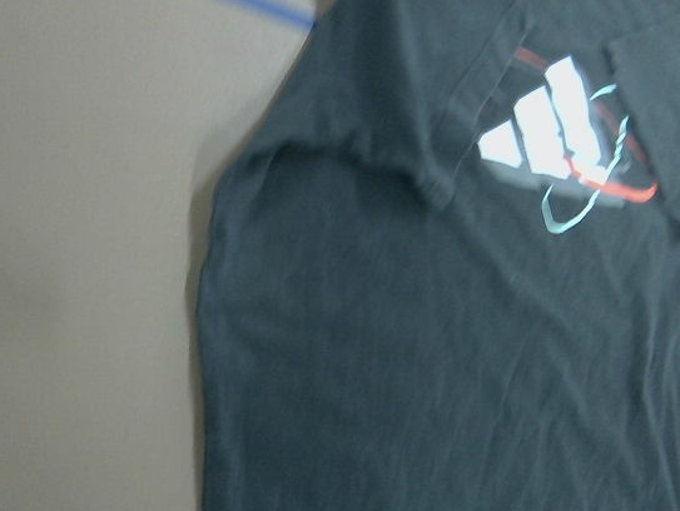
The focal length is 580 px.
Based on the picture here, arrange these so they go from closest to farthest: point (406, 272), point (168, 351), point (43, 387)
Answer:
point (43, 387) < point (168, 351) < point (406, 272)

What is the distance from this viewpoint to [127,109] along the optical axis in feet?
0.878

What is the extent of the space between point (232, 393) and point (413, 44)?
23.6cm

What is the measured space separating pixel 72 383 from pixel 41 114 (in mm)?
114

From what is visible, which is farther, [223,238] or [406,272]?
[406,272]

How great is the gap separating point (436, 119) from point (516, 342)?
0.504 ft

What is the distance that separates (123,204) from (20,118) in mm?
53

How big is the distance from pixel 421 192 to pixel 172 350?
169mm

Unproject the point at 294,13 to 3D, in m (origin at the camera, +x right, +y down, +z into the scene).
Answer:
(-0.025, -0.134, 0.324)

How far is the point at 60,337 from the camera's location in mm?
241

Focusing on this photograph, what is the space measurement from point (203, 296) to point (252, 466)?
8.5 centimetres

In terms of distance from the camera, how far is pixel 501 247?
0.385 m

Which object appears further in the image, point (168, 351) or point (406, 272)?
point (406, 272)

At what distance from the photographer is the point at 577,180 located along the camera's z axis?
0.443m

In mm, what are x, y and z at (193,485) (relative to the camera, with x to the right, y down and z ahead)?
(-67, 105, 265)

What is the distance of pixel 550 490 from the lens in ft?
1.268

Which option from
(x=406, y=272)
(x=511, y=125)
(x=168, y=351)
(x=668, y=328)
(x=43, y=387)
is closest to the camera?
(x=43, y=387)

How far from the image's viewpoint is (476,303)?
36.5 cm

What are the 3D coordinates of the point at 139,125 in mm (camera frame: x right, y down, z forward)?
(-92, -60, 270)

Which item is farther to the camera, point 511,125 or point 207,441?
point 511,125

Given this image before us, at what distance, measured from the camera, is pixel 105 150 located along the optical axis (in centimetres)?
26.0

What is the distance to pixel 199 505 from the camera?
0.872ft

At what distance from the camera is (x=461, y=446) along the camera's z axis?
346 millimetres
